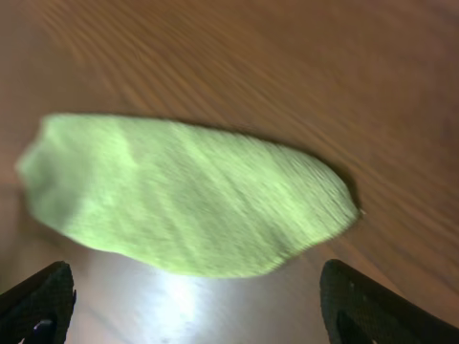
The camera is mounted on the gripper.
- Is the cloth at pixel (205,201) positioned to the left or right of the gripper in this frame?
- Right
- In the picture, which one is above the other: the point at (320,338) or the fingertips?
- The fingertips
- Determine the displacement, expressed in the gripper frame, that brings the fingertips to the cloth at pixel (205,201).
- Right 0.4 inches; down 2.8 inches; forward 6.9 inches
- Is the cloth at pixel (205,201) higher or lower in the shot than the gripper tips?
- Higher
